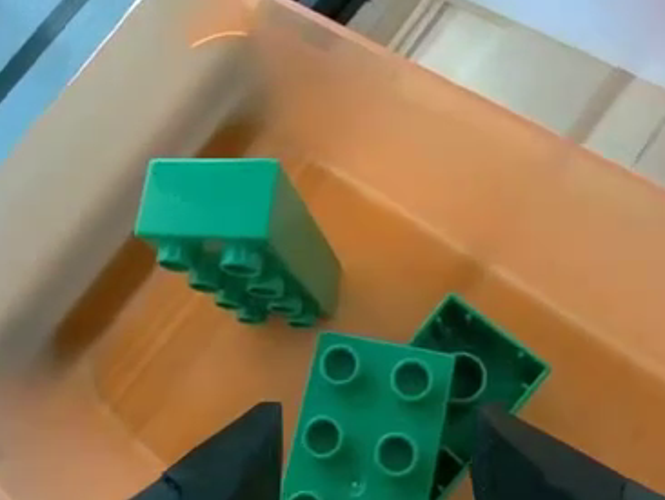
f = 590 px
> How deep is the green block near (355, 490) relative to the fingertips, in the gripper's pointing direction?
0.7 centimeters
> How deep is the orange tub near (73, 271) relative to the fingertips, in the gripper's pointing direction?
8.0 centimeters
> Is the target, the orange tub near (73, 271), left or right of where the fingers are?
left
